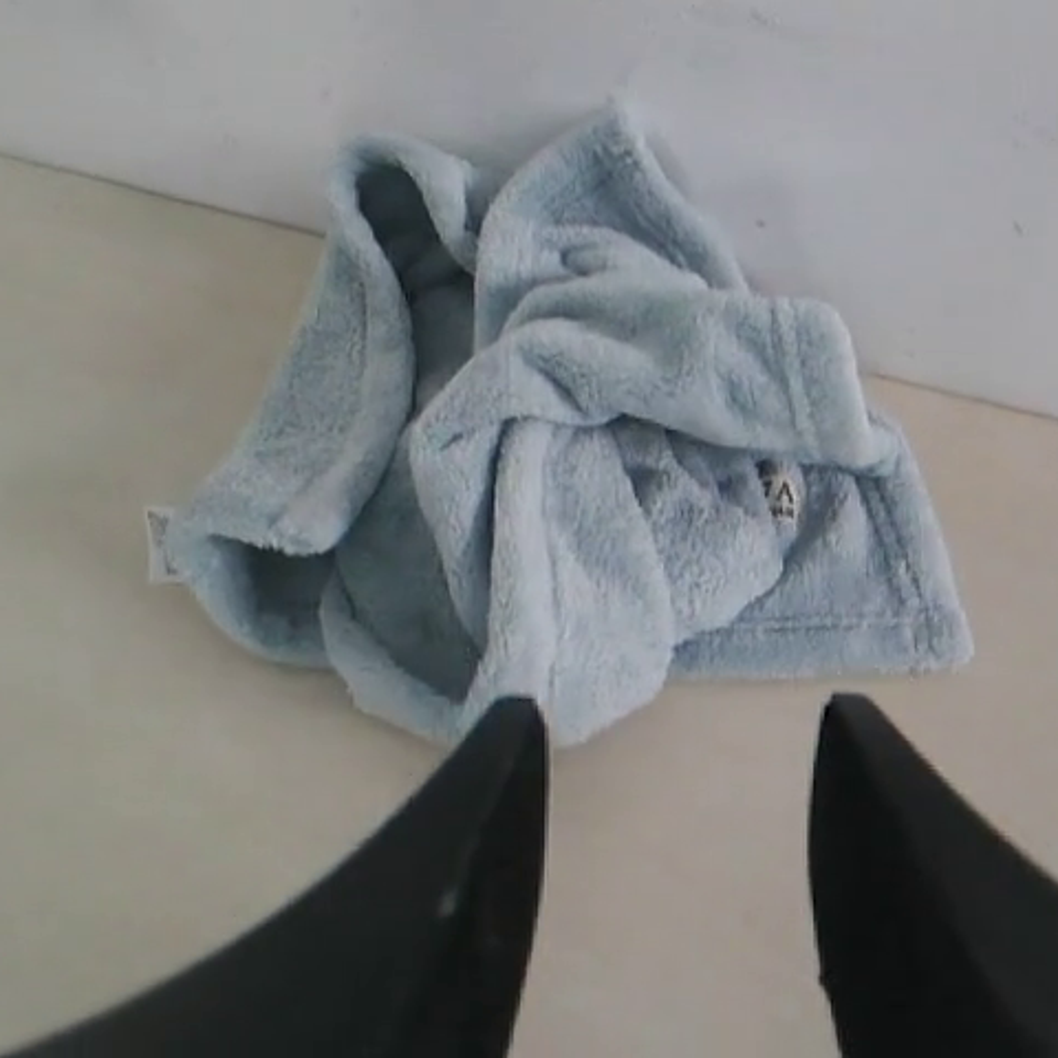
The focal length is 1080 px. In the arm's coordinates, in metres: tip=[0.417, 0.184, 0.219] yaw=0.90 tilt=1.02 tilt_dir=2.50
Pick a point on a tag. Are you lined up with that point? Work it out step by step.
Tag: at (157, 516)
Going straight down, the gripper lands: below the image
Offset right in the image ≈ -0.210 m
Offset up in the image ≈ 0.199 m
Image right, in the arm's axes = (cos(yaw), sin(yaw)) = (cos(0.90), sin(0.90)) = (0.622, 0.783)
Image up, in the arm's axes = (-sin(yaw), cos(yaw)) = (-0.783, 0.622)
Move = offset right × image right + offset up × image up = -0.210 × (0.622, 0.783) + 0.199 × (-0.783, 0.622) = (-0.286, -0.041) m
Goal = tip + move = (0.417, 0.184) + (-0.286, -0.041) = (0.131, 0.143) m
Distance to move = √((-0.286)² + (-0.041)²) = 0.289 m
Lined up (within 0.02 m)? 0.289 ≥ 0.02, so no
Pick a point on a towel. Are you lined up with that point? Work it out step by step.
Towel: at (446, 419)
Going straight down, the gripper lands: below the image
Offset right in the image ≈ -0.082 m
Offset up in the image ≈ 0.181 m
Image right, in the arm's axes = (cos(yaw), sin(yaw)) = (cos(0.90), sin(0.90)) = (0.622, 0.783)
Image up, in the arm's axes = (-sin(yaw), cos(yaw)) = (-0.783, 0.622)
Move = offset right × image right + offset up × image up = -0.082 × (0.622, 0.783) + 0.181 × (-0.783, 0.622) = (-0.193, 0.048) m
Goal = tip + move = (0.417, 0.184) + (-0.193, 0.048) = (0.224, 0.232) m
Distance to move = √((-0.193)² + 0.048²) = 0.199 m
Lined up (within 0.02 m)? 0.199 ≥ 0.02, so no
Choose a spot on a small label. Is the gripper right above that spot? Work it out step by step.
Small label: at (779, 490)
Going straight down, the gripper lands: below the image
Offset right in the image ≈ 0.028 m
Offset up in the image ≈ 0.204 m
Image right, in the arm's axes = (cos(yaw), sin(yaw)) = (cos(0.90), sin(0.90)) = (0.622, 0.783)
Image up, in the arm's axes = (-sin(yaw), cos(yaw)) = (-0.783, 0.622)
Move = offset right × image right + offset up × image up = 0.028 × (0.622, 0.783) + 0.204 × (-0.783, 0.622) = (-0.142, 0.149) m
Goal = tip + move = (0.417, 0.184) + (-0.142, 0.149) = (0.275, 0.333) m
Distance to move = √((-0.142)² + 0.149²) = 0.206 m
Lined up (within 0.02 m)? 0.206 ≥ 0.02, so no
